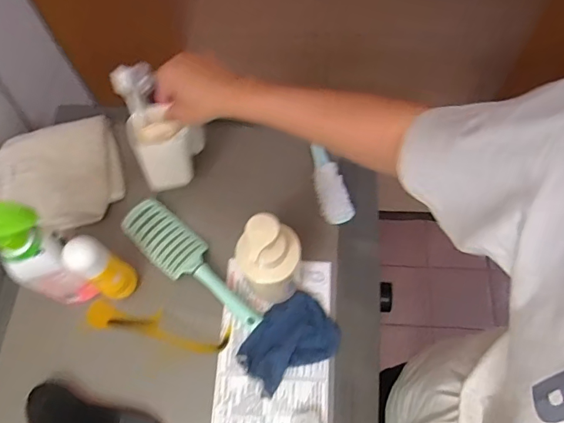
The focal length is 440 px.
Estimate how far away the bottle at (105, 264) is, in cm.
57.5
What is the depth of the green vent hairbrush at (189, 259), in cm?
64.1
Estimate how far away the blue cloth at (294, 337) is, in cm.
59.6
